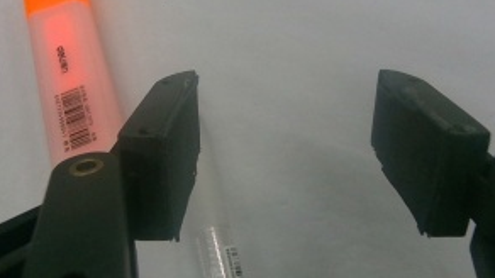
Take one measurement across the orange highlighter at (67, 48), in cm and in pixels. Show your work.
Actual span ≈ 2.3 cm
Edge pixels: (34, 57), (98, 41)
Span in pixels = √((98 - 34)² + (57 - 41)²) = 66 px
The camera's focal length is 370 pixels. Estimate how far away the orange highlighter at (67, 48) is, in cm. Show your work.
Distance from the camera = focal length · actual span / span in pixels = 370 · 2.3 / 66 = 12.9 cm
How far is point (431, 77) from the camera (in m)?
0.14
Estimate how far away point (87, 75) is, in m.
0.13
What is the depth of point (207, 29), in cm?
15.8
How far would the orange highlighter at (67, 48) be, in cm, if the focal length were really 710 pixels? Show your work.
Distance from the camera = focal length · actual span / span in pixels = 710 · 2.3 / 66 = 24.7 cm
